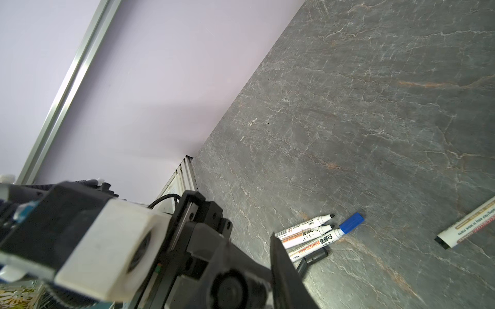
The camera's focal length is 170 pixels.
how far is the blue-capped pen located at (321, 241) away from the gripper tips
1) 22.9 centimetres 2) 32.5 centimetres 3) 16.1 centimetres
Answer:
1)
